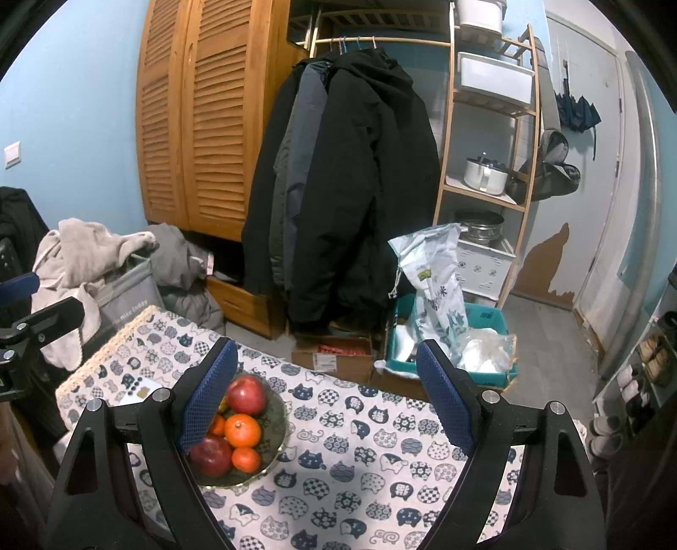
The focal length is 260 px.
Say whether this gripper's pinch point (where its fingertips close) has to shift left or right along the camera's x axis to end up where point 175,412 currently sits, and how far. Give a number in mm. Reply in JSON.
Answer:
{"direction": "left", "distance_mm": 48}

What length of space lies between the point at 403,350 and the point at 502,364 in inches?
10.61

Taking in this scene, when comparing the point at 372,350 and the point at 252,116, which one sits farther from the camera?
the point at 372,350

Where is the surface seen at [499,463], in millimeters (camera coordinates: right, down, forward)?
(45, 50, 43)

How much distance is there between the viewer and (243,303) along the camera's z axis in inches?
39.58

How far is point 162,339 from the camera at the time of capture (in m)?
0.53

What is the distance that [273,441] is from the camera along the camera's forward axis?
1.227 ft

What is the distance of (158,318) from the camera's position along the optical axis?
582 millimetres

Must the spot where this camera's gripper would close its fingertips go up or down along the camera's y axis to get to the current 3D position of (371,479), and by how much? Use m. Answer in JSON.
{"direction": "down", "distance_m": 0.291}

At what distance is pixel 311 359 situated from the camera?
2.700 ft

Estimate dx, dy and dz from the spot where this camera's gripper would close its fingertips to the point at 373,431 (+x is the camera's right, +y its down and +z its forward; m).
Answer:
(0.080, 0.240, 0.264)

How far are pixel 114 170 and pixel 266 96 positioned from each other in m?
0.84

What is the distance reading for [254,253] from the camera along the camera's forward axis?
0.75 meters

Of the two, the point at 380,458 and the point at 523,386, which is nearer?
the point at 380,458

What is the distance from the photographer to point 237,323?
3.570 ft

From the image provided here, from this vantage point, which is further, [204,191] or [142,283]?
[204,191]

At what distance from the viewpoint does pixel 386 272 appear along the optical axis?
66.5 cm

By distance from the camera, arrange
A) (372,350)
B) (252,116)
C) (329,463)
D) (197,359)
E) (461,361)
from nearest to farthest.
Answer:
(329,463) < (197,359) < (461,361) < (252,116) < (372,350)

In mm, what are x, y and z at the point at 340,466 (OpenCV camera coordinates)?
(21, 303, 329)

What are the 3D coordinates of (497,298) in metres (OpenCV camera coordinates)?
(0.560, 0.082, 0.726)

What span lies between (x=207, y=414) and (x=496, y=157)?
44.58 inches

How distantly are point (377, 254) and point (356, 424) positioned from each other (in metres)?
0.41

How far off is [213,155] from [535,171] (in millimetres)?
1062

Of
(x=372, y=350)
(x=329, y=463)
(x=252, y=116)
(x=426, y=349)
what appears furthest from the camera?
(x=372, y=350)

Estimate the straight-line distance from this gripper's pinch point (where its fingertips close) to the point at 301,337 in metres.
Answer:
0.86

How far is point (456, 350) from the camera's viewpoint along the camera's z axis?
58.5 cm

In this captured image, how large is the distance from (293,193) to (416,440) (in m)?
0.60
